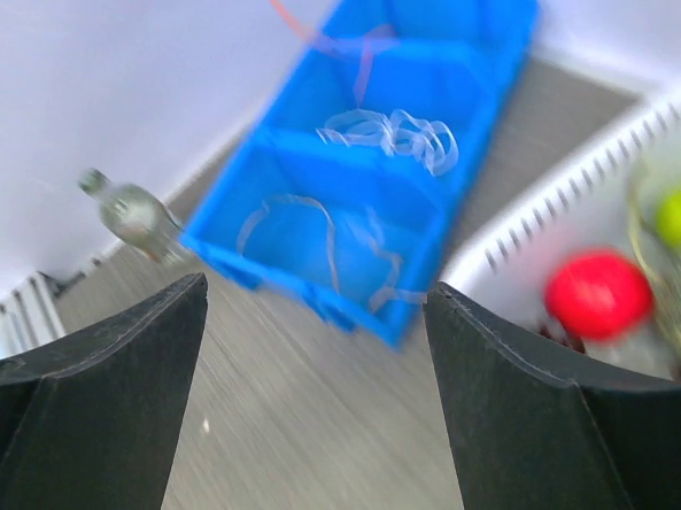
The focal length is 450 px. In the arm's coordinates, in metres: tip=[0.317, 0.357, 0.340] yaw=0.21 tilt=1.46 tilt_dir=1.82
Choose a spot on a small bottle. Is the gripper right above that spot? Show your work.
Small bottle: pixel (132, 214)
Spot straight below the gripper: (432, 437)
Offset right in the picture ≈ -0.296 m
Offset up in the picture ≈ 0.234 m
Picture right, in the arm's axes = (cos(yaw), sin(yaw)) = (cos(0.21), sin(0.21)) = (0.978, 0.208)
Picture up, in the arm's axes = (-sin(yaw), cos(yaw)) = (-0.208, 0.978)
Move = offset right × picture right + offset up × picture up = -0.296 × (0.978, 0.208) + 0.234 × (-0.208, 0.978) = (-0.338, 0.167) m
New position = tip + move = (0.317, 0.357) + (-0.338, 0.167) = (-0.021, 0.524) m
Length of the move = √((-0.338)² + 0.167²) = 0.377 m
Lined up (within 0.02 m)? 0.377 ≥ 0.02, so no
